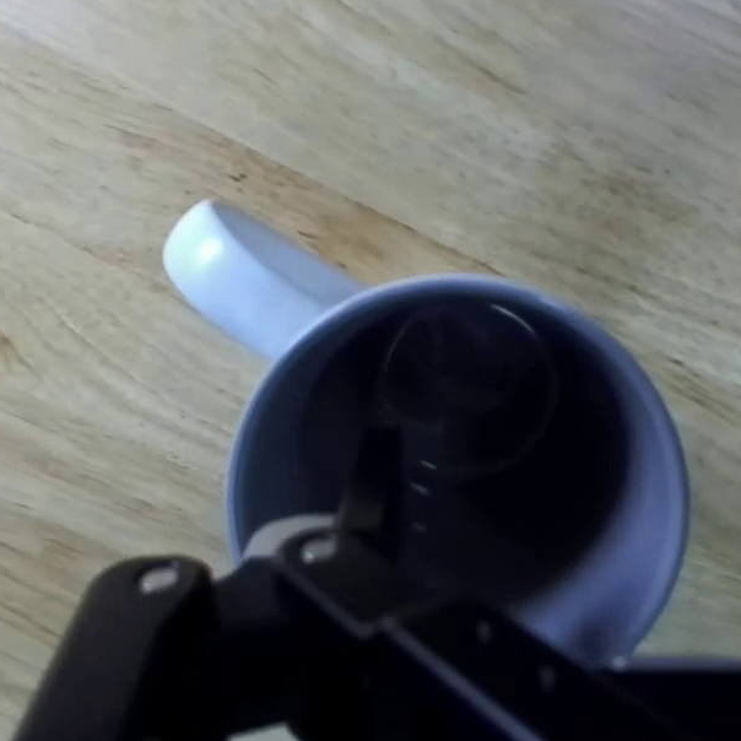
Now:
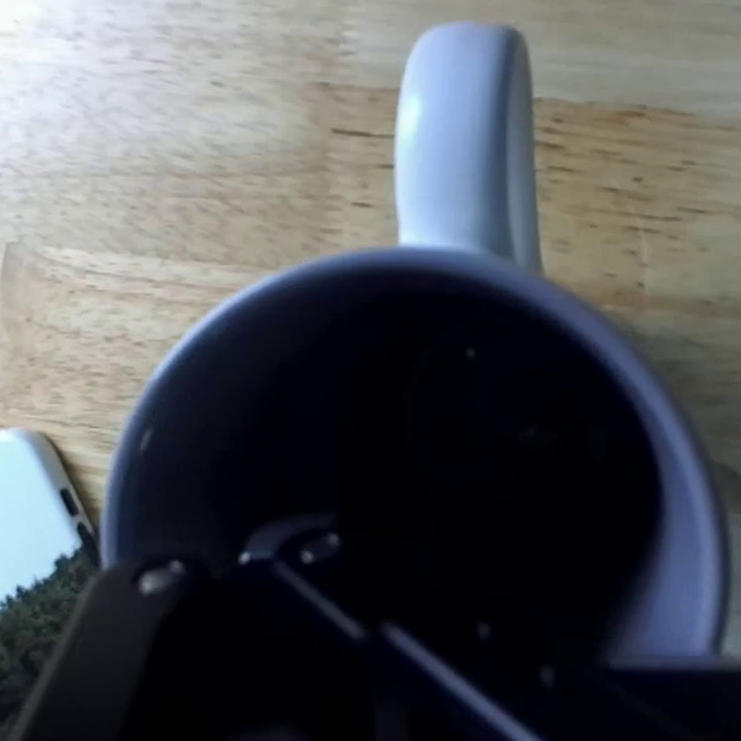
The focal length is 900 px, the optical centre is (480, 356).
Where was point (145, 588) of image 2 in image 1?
on the gripper
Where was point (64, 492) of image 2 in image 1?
out of view
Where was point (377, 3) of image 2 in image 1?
out of view
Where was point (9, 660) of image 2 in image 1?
out of view
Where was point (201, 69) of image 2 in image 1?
out of view
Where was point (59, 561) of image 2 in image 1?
out of view
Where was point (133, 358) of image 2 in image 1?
out of view
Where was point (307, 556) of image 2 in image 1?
on the gripper
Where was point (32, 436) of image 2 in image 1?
out of view
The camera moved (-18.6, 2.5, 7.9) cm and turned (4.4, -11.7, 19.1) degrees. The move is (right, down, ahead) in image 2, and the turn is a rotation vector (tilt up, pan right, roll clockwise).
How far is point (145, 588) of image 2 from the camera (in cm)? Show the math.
Match in image 1: it moves with the camera, so can't triangulate
Estimated depth ≈ 10.4 cm
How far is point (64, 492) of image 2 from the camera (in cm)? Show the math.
Match in image 1: out of view, so can't triangulate
Estimated depth ≈ 26.2 cm
